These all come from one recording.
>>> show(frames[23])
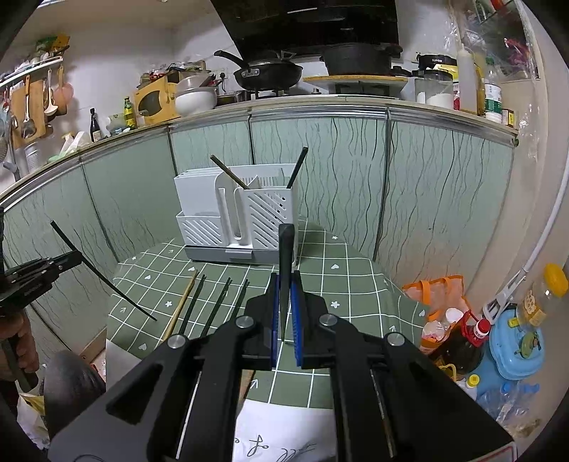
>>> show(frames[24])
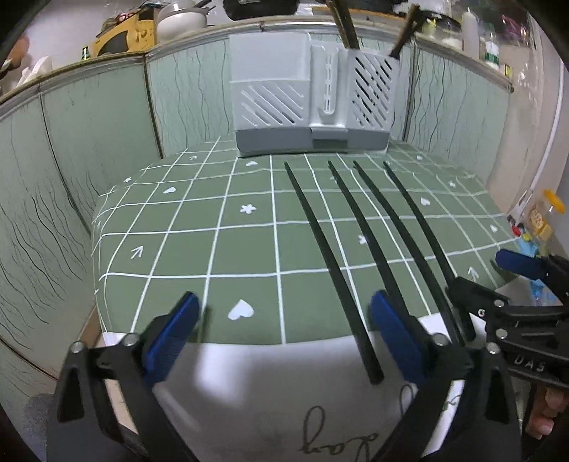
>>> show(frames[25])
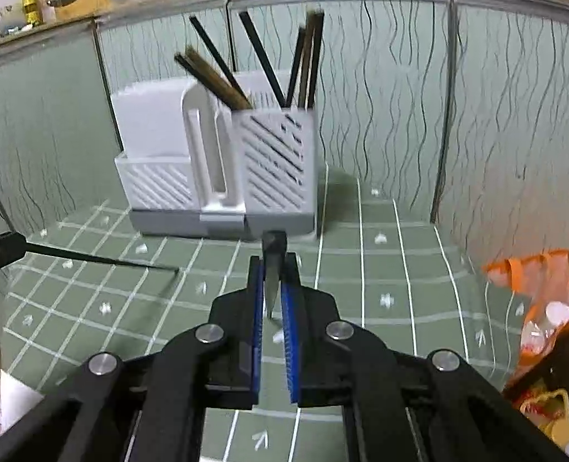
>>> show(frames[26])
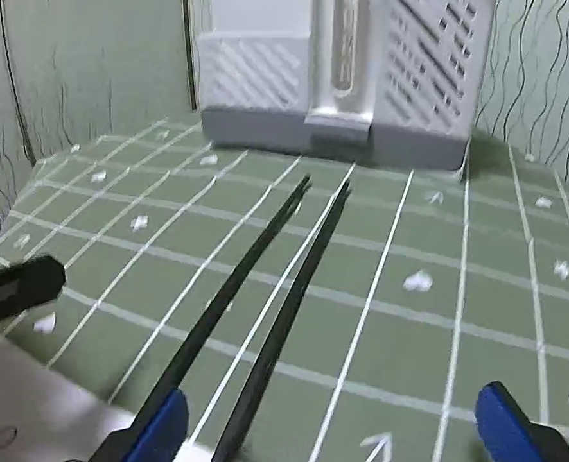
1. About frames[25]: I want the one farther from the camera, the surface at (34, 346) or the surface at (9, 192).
the surface at (9, 192)
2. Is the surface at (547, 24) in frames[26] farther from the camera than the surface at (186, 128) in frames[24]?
no
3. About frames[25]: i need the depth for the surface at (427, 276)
about 0.344 m
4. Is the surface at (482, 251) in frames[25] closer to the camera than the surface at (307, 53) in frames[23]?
yes
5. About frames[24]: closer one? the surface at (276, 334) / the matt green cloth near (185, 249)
the surface at (276, 334)
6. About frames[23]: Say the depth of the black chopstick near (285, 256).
about 0.104 m
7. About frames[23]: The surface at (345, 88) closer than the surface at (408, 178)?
no
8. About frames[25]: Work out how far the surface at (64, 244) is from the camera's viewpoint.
about 0.416 m
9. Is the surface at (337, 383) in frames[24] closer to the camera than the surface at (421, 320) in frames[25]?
yes
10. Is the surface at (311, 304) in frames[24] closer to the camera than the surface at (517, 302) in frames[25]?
yes
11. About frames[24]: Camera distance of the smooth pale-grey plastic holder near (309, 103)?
about 0.255 m
